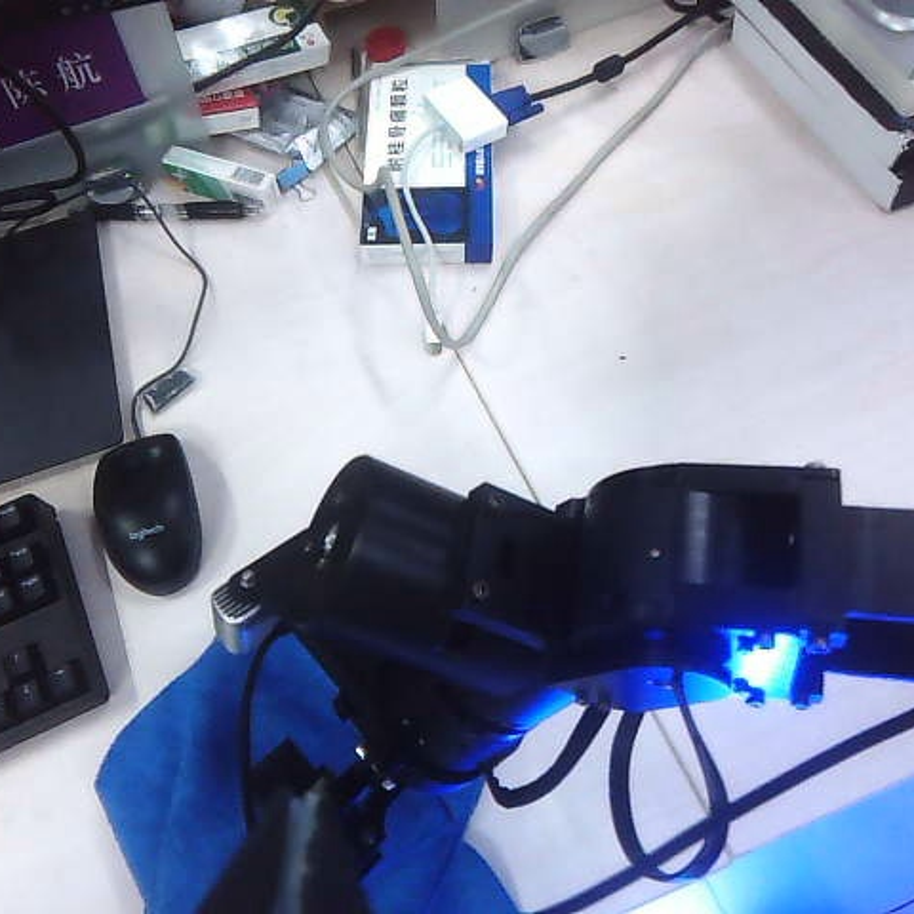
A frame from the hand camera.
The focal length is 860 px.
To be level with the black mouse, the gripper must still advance 37.7 cm.
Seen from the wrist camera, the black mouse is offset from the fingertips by 13.9 cm to the left.
